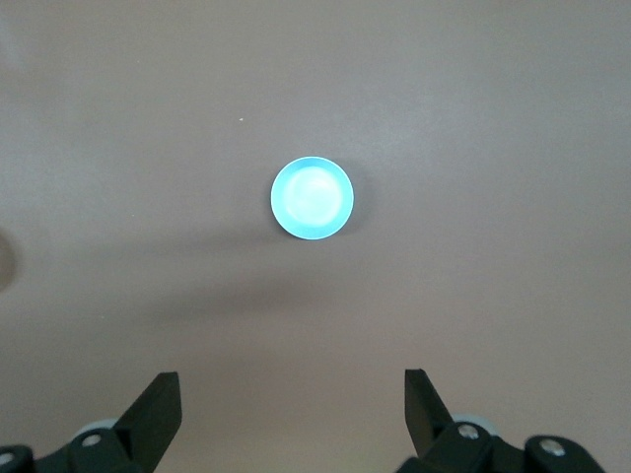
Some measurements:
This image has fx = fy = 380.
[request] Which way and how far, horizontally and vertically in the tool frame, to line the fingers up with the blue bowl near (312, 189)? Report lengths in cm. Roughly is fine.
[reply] right: 1 cm and up: 8 cm
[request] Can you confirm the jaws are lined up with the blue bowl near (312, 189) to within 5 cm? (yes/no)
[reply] no
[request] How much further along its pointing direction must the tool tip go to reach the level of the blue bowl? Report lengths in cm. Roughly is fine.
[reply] 44 cm
